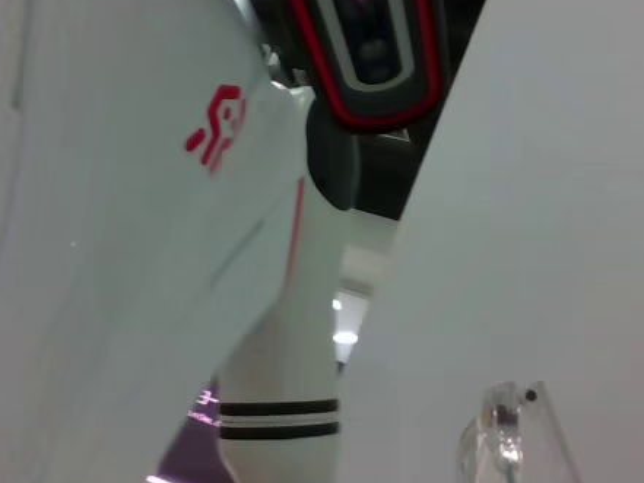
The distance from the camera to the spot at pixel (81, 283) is 24.6 centimetres.
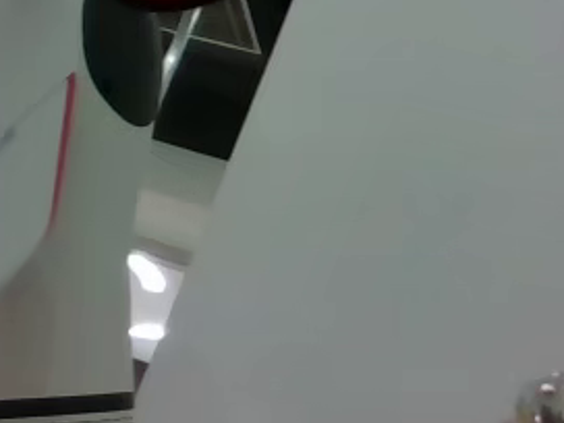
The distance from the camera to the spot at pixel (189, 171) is 434.1 centimetres.
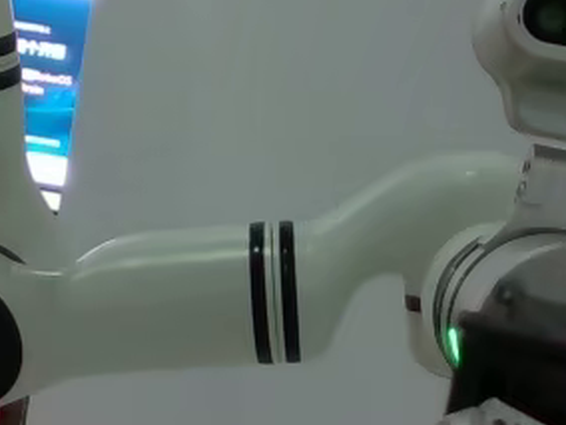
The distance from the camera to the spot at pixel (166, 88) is 74.0 centimetres.
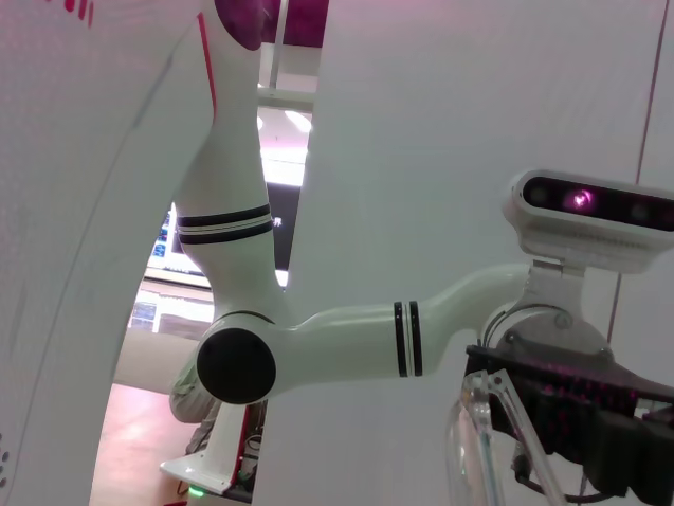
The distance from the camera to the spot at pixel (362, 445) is 74.3 centimetres.
